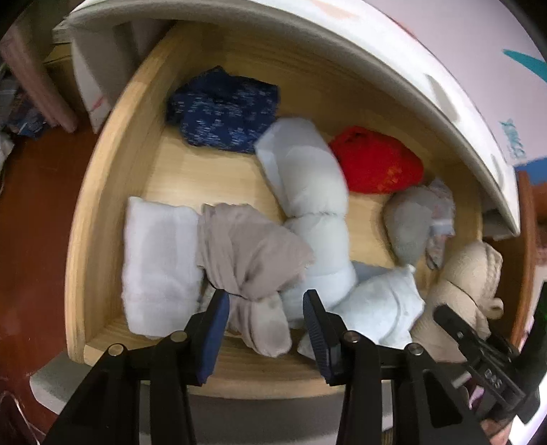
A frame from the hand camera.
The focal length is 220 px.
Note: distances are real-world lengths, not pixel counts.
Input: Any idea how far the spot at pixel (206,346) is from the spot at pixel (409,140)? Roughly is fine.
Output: Roughly 32 cm in a straight line.
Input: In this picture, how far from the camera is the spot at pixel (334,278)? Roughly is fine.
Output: About 15 cm.
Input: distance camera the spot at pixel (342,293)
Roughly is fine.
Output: Close to 15 cm.
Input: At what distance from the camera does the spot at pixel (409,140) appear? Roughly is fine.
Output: Roughly 25 cm.
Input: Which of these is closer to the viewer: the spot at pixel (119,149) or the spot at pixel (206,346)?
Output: The spot at pixel (206,346) is nearer.
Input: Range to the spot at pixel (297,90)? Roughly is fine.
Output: Roughly 21 cm from the viewpoint.
